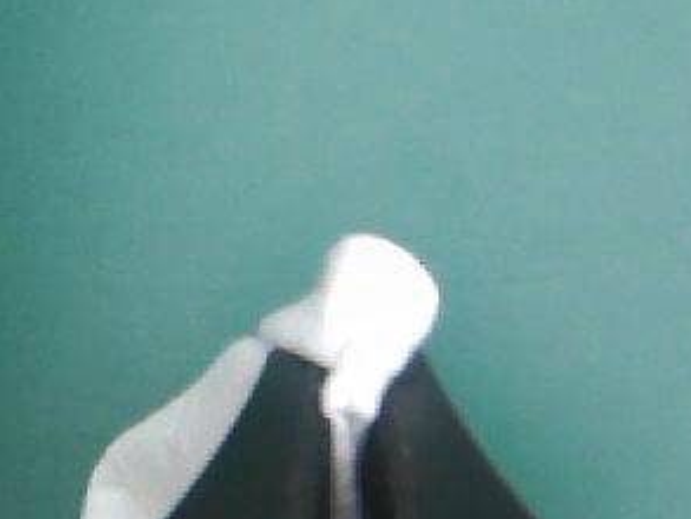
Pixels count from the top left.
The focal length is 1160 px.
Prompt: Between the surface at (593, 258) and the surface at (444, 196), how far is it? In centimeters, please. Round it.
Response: 3 cm

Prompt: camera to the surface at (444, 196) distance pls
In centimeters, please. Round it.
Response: 23 cm

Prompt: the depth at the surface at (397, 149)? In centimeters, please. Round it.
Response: 23 cm

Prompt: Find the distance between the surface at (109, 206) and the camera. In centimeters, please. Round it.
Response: 23 cm

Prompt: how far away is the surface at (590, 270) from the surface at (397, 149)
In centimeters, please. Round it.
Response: 4 cm

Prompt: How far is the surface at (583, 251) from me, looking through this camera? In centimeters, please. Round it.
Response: 23 cm

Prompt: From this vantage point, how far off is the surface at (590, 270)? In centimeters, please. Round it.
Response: 23 cm

